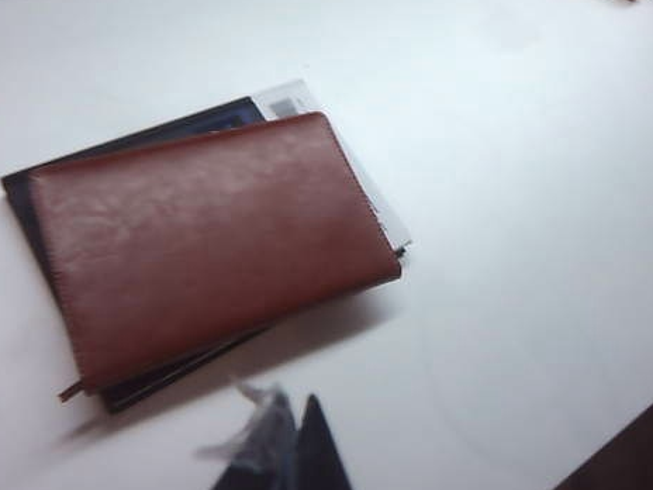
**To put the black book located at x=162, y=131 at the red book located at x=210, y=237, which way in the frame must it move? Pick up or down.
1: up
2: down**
2

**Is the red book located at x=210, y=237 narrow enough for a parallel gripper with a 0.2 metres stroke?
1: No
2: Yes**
2

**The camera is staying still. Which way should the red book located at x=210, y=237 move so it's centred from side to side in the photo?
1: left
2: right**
2

